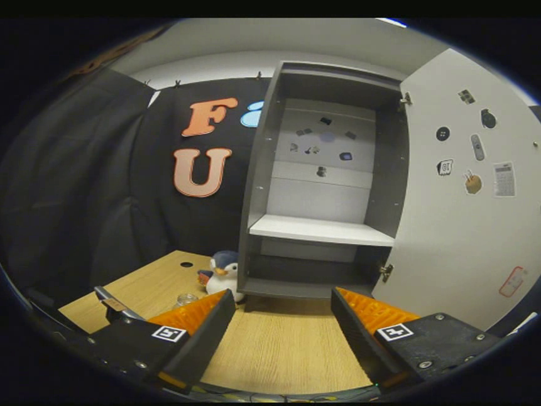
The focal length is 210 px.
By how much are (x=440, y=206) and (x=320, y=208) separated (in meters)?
0.538

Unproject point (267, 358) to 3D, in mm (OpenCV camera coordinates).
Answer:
(-14, 395, 322)

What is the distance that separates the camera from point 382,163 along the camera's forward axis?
24.88 inches

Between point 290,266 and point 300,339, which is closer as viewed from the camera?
point 300,339

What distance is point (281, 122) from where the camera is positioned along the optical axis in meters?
0.771

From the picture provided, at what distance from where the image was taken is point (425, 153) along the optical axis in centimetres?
33.9

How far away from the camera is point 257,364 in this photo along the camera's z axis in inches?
11.87

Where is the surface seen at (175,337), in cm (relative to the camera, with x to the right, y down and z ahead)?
(-4.4, 6.7, 6.3)

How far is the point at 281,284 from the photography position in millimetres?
574

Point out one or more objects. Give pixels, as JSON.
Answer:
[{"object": "cabinet door", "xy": [475, 223]}]

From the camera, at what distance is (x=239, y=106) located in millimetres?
946

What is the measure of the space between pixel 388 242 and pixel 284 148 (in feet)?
1.849

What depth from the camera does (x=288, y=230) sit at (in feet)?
1.793

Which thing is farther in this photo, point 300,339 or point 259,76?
point 259,76

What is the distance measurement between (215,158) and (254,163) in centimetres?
56.3

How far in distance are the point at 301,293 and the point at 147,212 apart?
0.877 m

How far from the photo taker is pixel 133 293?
1.613 ft

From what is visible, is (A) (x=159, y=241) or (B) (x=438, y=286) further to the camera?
(A) (x=159, y=241)
